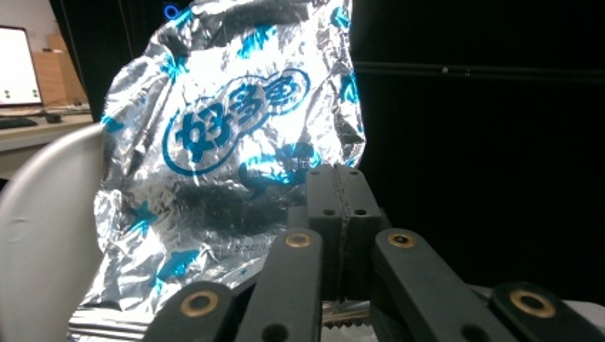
1. What depth would a depth sensor at the camera report for point 33,117 in metres? Roughly is fine.
1.5
2. What depth would a depth sensor at the camera report for point 3,137 in metres? Roughly is fine.
1.3
3. What depth would a depth sensor at the camera report for point 29,133 in metres? Roughly is fine.
1.4
4. What depth would a depth sensor at the camera report for point 32,64 in metres? Roughly is fine.
1.6
5. What depth would a depth sensor at the camera report for point 37,136 in metres? Roughly is fine.
1.4
6. Please give distance of point 32,64 from point 33,117. In metres, please. Roughly is fine.
0.3
